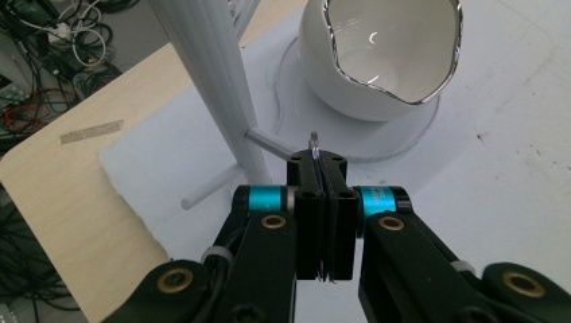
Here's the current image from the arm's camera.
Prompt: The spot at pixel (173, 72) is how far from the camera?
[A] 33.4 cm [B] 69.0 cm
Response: A

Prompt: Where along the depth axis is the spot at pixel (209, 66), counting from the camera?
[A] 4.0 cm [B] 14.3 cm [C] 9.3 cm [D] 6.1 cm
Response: C

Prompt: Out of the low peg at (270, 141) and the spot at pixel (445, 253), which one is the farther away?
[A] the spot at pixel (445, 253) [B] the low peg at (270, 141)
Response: B

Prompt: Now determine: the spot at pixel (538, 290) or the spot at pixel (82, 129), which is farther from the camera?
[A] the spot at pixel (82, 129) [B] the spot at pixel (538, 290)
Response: A

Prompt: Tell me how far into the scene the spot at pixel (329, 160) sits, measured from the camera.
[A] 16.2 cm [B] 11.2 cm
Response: B

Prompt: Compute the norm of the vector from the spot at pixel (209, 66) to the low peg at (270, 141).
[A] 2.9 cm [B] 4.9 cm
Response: B

